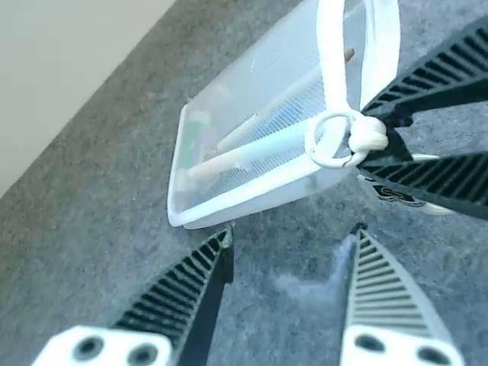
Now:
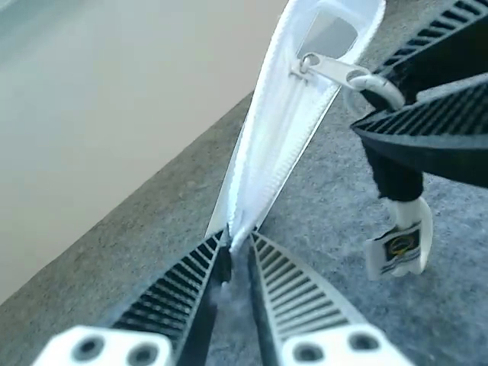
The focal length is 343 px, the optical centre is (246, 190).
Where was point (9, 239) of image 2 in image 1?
out of view
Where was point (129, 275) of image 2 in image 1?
[108, 191]
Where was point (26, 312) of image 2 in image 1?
[7, 234]
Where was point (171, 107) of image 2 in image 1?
[113, 7]
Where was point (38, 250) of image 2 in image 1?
[2, 175]
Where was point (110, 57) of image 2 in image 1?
out of view
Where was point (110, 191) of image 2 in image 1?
[64, 107]
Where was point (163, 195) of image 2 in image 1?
[121, 107]
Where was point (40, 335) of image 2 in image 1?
[32, 253]
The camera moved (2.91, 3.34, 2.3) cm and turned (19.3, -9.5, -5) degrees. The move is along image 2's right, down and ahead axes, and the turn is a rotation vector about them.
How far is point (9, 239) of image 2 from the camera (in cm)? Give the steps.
Same point in image 1: out of view, so can't triangulate
Estimated depth ~ 40.9 cm
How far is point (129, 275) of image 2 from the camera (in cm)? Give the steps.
Same point in image 1: (108, 191)
Lens distortion: small
With the camera's turn undone = (108, 191) rotated by (-19.3, 9.5, 5) degrees = (161, 298)
Parallax in x = 161 - 129 = 32 px
Pixels from centre = 161 - 246 = -85 px
Depth = (focal length * move right - pixels from centre * move ahead) / parallax = (343 * 2.91 - (-85) * 2.3) / 32 = (998.13 - (-195.5)) / 32 = 1193.63 / 32 = 37.3 cm
